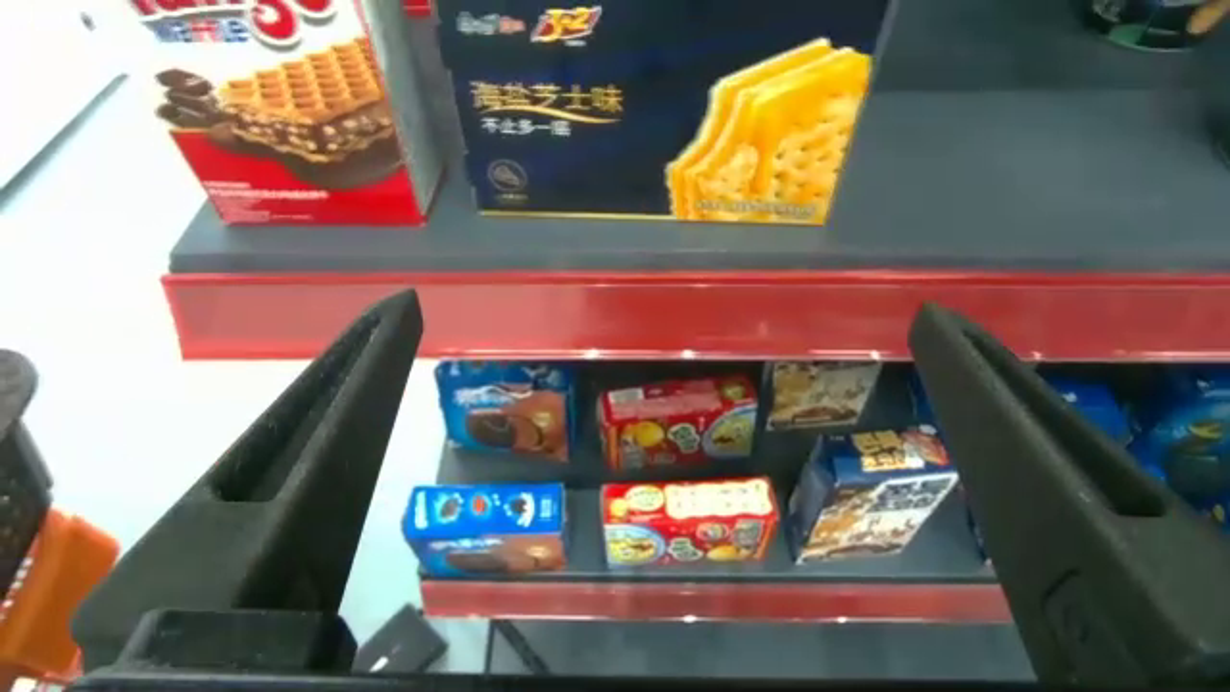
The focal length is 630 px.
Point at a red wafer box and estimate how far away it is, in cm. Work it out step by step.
Position in the image: (304, 152)
Opposite edges: (156, 112), (425, 112)
Apparent size = 425 - 156 = 269 px
Physical size ≈ 10.3 cm
Depth = focal length * physical size / apparent size = 630 * 10.3 / 269 = 24.1 cm
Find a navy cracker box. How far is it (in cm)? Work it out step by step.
Position in the image: (664, 108)
Opposite edges: (460, 112), (858, 112)
Apparent size = 858 - 460 = 398 px
Physical size ≈ 15.3 cm
Depth = focal length * physical size / apparent size = 630 * 15.3 / 398 = 24.2 cm
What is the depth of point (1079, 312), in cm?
27.8
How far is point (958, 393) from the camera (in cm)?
10.6
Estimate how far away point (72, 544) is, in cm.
34.2
